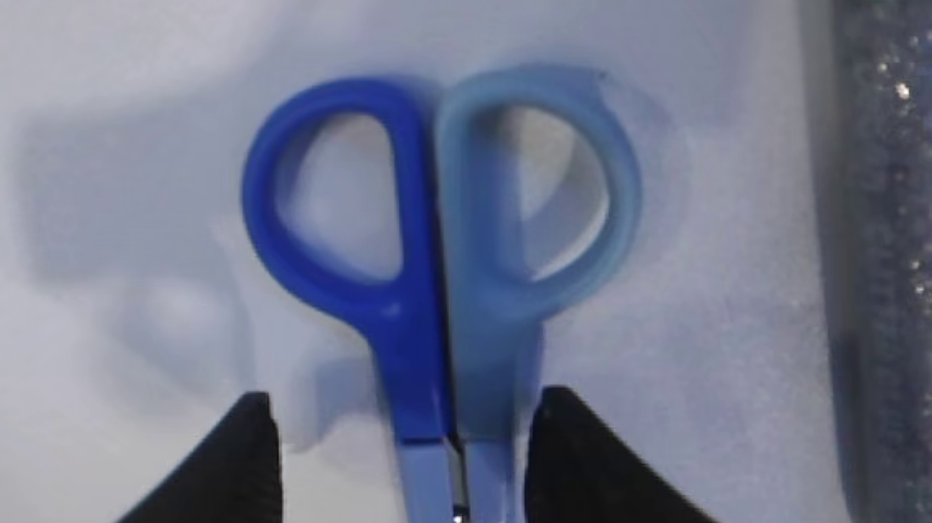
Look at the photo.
Question: Are the jaws nearer the silver glitter tube at (883, 207) or the blue-handled scissors at (439, 268)?
(A) the blue-handled scissors
(B) the silver glitter tube
Answer: A

